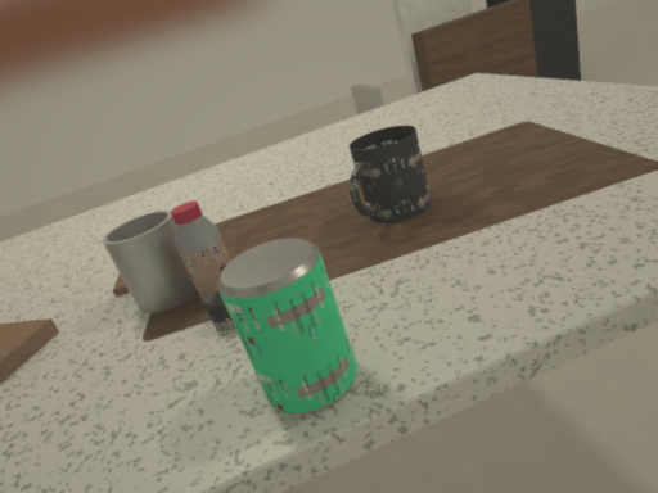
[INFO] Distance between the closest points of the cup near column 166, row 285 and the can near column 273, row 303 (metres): 0.209
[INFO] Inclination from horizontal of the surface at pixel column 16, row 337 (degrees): 1
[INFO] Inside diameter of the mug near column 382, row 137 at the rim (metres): 0.080
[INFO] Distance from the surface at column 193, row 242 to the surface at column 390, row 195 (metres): 0.230
